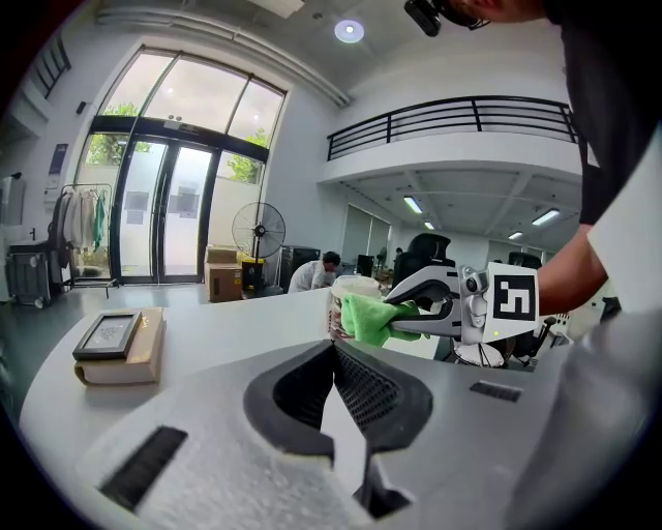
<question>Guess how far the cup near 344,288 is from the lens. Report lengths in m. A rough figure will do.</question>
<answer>0.25</answer>
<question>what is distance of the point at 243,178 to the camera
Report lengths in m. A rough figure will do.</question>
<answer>2.55</answer>
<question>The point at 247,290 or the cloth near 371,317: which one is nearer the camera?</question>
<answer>cloth near 371,317</answer>
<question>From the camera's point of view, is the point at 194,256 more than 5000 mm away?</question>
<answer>No</answer>
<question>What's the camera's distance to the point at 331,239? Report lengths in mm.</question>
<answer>4107</answer>
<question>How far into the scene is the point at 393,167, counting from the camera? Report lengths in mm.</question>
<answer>2195</answer>
